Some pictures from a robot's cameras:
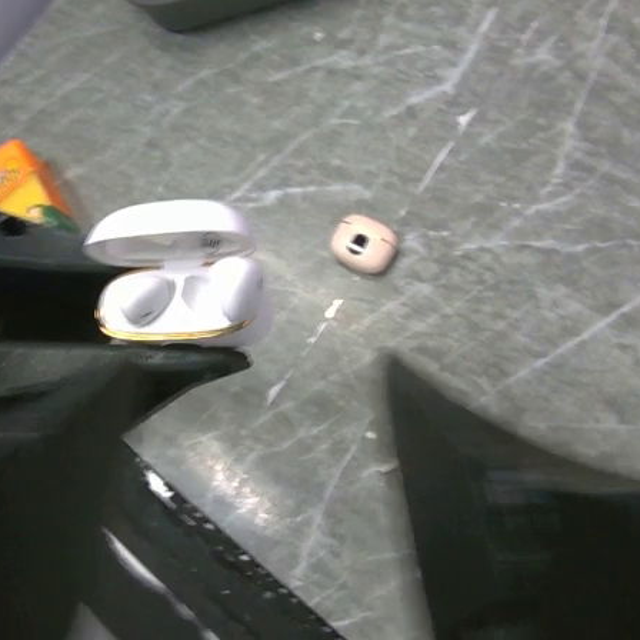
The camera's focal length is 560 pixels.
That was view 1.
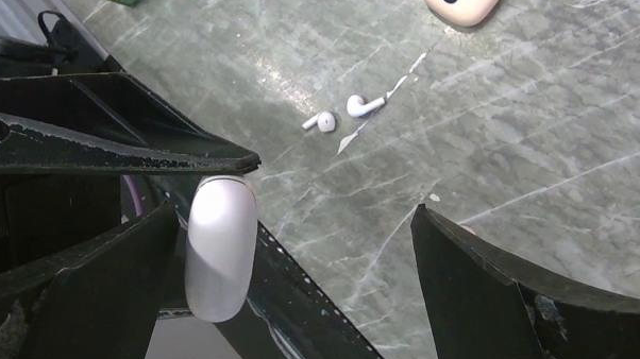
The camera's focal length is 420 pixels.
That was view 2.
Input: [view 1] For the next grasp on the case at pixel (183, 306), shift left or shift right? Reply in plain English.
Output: left
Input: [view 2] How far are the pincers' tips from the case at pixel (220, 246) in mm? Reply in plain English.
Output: roughly 28 mm
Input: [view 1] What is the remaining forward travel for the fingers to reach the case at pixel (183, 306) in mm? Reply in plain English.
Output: It's 25 mm.
